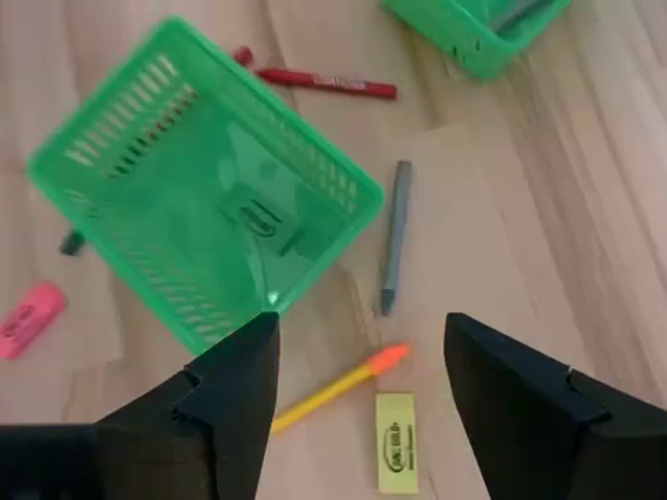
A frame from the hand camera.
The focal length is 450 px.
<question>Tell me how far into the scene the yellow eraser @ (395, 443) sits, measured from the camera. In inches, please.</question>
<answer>Maybe 9.2 in.</answer>
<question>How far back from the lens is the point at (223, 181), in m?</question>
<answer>About 0.272 m.</answer>
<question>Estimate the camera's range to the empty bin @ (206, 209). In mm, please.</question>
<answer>The depth is 270 mm.</answer>
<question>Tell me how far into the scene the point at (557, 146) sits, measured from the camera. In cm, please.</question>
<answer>Its depth is about 25.7 cm.</answer>
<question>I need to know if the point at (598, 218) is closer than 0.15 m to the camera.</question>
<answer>no</answer>
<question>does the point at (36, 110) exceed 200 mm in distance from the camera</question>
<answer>yes</answer>
